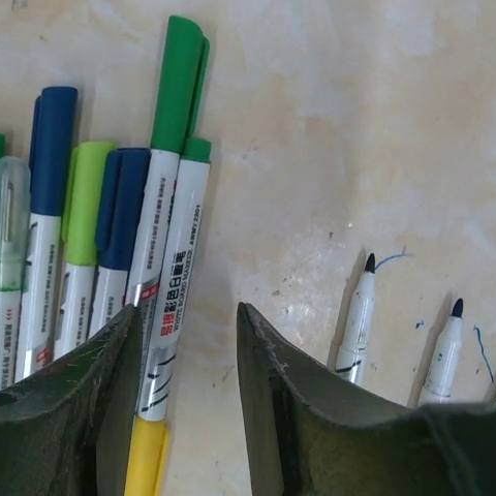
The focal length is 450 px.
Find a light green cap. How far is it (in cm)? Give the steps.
Position in the image: (90, 152)
Endpoints: (75, 265), (94, 141)
Apparent size = sqrt((94 - 75)^2 + (265 - 141)^2) = 125 px
True size: about 4.1 cm
Distance from the camera = focal length * true size / apparent size = 450 * 4.1 / 125 = 14.8 cm
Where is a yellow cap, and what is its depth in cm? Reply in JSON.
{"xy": [148, 450], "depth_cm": 16.2}
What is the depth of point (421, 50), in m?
0.154
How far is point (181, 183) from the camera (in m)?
0.147
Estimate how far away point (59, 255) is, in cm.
15.5
